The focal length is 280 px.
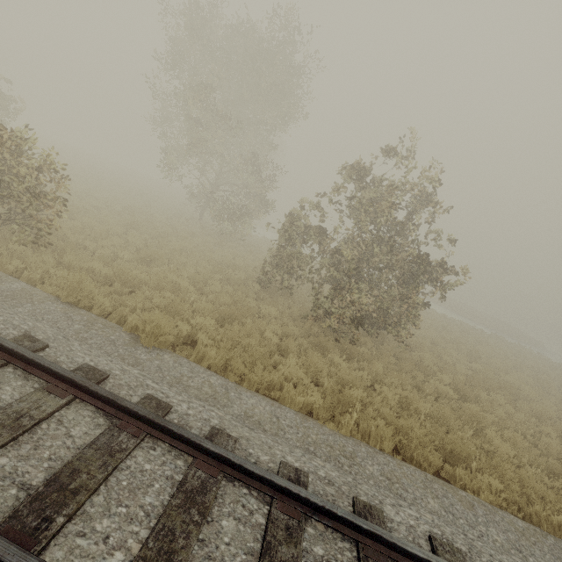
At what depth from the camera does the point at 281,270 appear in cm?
1195

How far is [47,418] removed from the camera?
3.19 metres

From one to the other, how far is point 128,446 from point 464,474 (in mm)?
6363

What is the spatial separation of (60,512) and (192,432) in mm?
1509

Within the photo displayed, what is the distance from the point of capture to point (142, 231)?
13.7 m

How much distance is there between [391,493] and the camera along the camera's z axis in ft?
13.9

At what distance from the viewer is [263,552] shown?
107 inches

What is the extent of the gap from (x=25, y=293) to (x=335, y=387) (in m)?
6.86

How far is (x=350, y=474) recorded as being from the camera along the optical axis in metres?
4.25

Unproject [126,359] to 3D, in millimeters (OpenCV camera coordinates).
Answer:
(-2629, 1333, 4766)

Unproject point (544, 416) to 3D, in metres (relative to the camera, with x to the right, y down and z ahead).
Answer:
(9.60, 4.94, 10.23)

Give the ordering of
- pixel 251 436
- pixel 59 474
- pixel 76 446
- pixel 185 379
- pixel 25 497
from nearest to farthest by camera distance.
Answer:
1. pixel 25 497
2. pixel 59 474
3. pixel 76 446
4. pixel 251 436
5. pixel 185 379

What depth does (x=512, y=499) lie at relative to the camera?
5.50m

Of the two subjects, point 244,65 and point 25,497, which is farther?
point 244,65

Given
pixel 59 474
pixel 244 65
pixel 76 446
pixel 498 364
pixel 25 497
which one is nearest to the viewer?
pixel 25 497

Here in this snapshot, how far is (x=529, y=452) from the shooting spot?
304 inches

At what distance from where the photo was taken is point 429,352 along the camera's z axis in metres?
12.6

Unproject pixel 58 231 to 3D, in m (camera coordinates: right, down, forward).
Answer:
(-7.10, -1.58, 8.96)

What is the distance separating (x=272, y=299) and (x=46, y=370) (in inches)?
349

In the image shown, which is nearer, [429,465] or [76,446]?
[76,446]

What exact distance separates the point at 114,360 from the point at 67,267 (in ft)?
14.1

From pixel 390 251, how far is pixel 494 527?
745cm

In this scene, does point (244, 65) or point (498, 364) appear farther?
point (244, 65)
